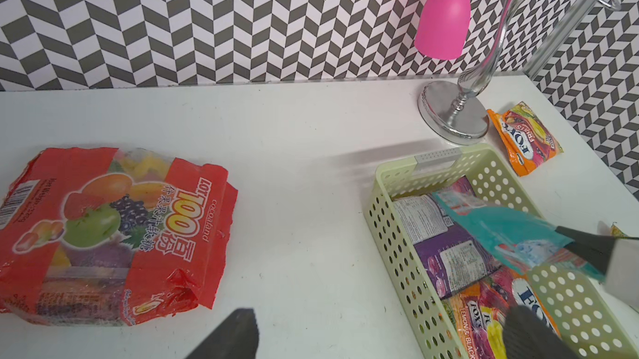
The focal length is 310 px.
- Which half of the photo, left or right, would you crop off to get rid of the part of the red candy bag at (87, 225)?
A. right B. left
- B
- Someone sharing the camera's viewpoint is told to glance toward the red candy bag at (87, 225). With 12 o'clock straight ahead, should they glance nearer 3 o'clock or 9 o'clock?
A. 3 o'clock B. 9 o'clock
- B
